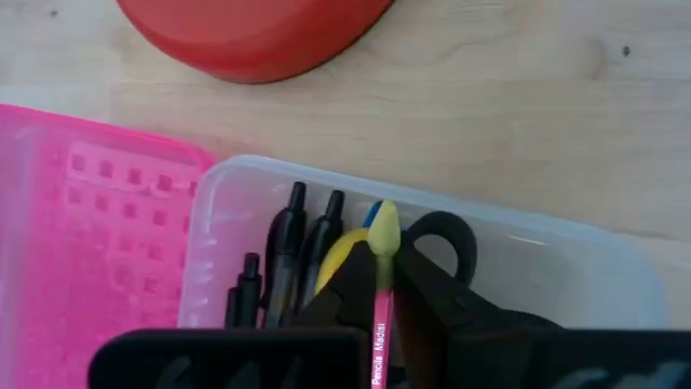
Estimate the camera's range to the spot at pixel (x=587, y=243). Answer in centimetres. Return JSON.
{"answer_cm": 11.0}

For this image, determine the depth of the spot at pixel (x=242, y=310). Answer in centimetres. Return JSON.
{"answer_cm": 13.5}

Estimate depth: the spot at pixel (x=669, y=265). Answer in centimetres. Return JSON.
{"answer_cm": 10.3}

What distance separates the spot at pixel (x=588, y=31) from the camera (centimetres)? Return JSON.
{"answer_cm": 11.3}

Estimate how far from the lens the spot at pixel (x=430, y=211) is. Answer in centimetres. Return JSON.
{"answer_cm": 12.2}

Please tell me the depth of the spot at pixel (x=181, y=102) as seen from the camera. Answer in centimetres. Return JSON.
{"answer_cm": 18.6}

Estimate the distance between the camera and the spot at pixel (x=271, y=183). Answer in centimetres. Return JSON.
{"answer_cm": 15.4}

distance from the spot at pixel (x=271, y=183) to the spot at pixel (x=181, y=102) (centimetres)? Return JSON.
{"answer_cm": 7.8}

